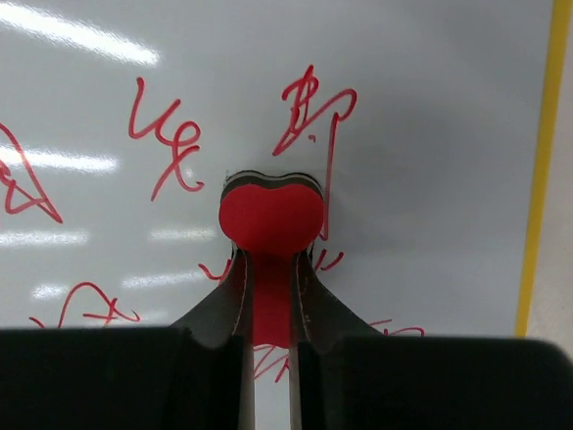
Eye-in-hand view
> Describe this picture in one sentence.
A black gripper is at a red and black eraser-like object in front of a whiteboard covered with red handwritten marks, with a yellow strip along its right edge.
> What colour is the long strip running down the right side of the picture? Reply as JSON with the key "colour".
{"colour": "yellow"}
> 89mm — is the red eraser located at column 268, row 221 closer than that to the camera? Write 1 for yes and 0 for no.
0
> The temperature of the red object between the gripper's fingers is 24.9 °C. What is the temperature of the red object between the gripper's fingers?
Its temperature is 24.9 °C.
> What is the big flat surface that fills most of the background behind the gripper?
It is a shiny whiteboard with writing on it.
